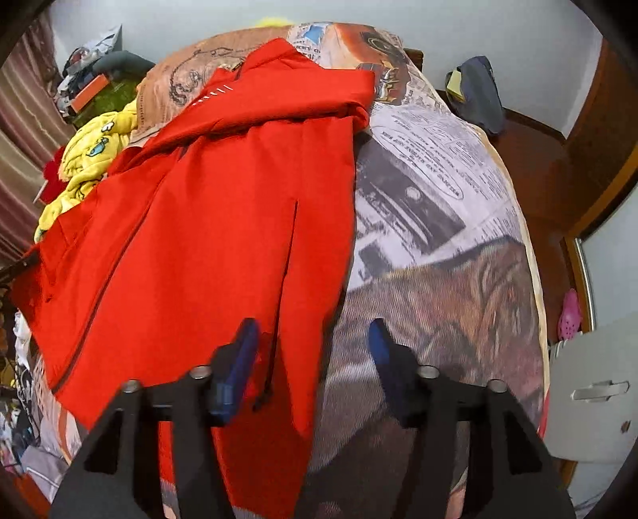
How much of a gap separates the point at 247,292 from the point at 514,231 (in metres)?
0.229

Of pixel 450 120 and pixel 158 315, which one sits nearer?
pixel 158 315

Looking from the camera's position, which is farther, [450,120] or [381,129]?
[450,120]

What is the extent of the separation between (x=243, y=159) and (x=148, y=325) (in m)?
0.166

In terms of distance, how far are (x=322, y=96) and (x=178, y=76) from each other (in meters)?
0.526

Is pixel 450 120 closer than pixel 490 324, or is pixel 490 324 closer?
pixel 490 324

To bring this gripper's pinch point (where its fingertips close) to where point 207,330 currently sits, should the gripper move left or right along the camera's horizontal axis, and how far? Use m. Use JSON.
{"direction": "left", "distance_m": 0.065}

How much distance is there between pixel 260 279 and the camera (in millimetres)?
149

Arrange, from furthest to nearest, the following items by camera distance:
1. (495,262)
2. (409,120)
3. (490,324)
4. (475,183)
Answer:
(409,120), (475,183), (495,262), (490,324)

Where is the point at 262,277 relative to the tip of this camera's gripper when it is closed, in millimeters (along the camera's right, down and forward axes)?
(-31, -28, 20)

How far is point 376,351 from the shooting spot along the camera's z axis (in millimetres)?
100

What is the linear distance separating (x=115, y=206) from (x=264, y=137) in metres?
0.211

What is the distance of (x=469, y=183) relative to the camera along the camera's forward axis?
0.185m

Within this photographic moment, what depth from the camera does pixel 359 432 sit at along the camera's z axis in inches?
3.99

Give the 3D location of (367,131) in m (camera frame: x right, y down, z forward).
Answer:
(0.060, -0.141, 0.231)

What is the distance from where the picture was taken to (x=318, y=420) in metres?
0.107

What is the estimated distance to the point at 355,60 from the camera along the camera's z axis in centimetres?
40.2

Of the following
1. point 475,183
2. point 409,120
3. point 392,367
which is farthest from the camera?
point 409,120

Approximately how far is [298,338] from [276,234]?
7.2 centimetres

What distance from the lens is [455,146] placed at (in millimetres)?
219

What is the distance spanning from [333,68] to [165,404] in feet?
1.854

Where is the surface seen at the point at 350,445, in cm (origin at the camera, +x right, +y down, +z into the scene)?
(2.0, 9.2, 9.8)

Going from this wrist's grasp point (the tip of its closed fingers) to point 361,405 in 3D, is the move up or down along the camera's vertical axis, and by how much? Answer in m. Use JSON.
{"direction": "down", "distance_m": 0.035}

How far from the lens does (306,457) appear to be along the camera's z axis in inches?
3.82

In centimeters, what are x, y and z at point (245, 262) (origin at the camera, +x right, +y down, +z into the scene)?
(-4.3, -0.1, 15.9)

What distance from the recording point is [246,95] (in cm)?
27.8

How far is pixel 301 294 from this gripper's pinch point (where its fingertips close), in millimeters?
21
